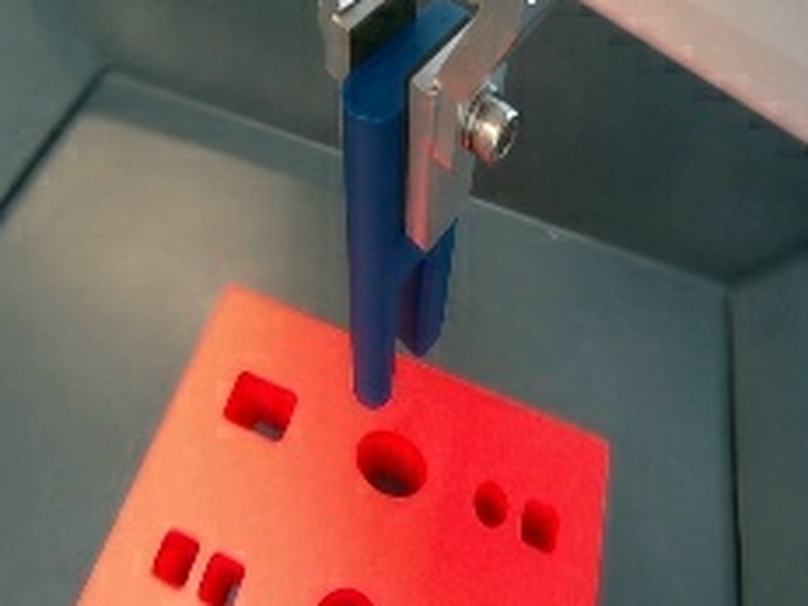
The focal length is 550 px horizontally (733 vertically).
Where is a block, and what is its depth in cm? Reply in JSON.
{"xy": [323, 551], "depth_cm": 26.5}
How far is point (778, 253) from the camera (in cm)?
37.7
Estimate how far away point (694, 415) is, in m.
0.358
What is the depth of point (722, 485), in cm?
33.8
